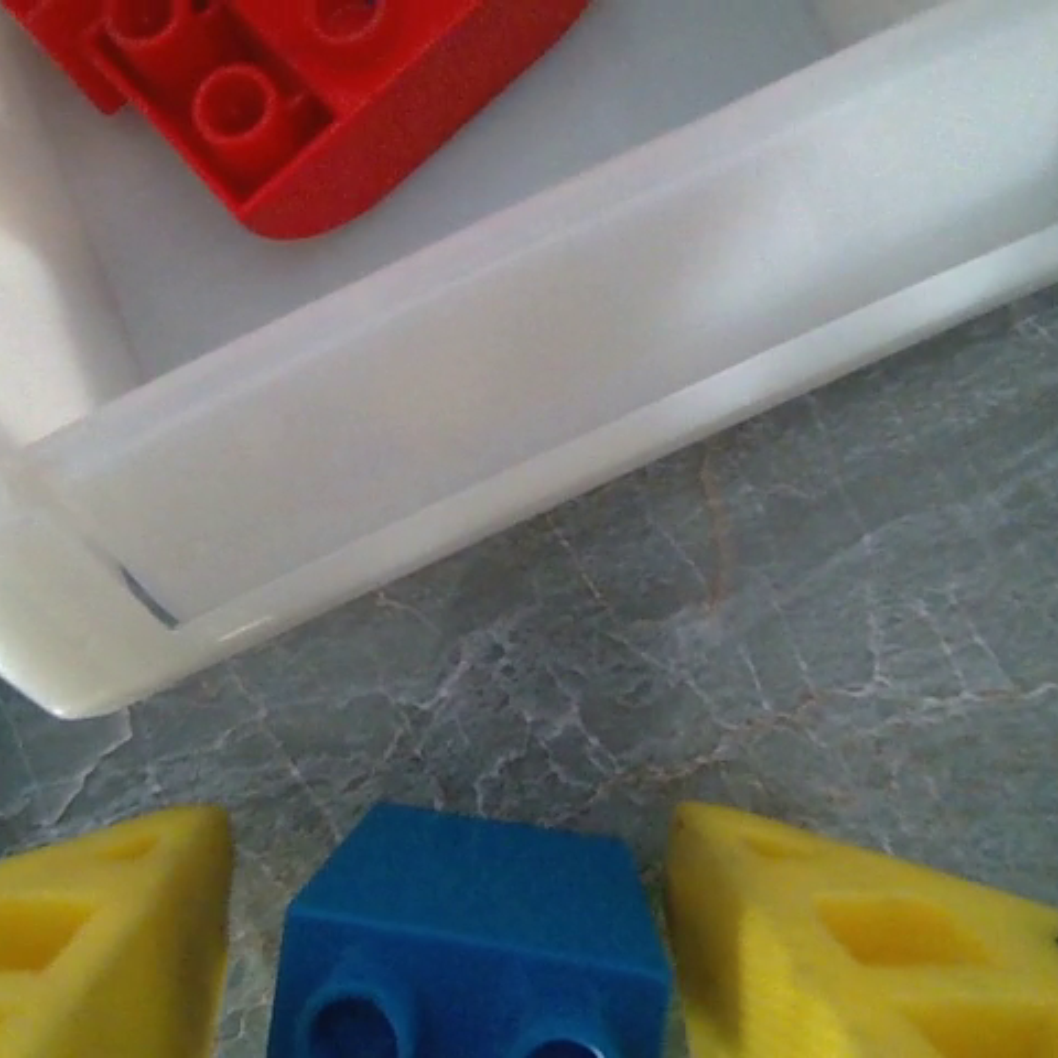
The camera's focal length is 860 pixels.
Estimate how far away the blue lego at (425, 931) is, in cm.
7.6
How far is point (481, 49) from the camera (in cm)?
10.1
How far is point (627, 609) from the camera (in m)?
0.11
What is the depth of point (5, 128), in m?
0.11
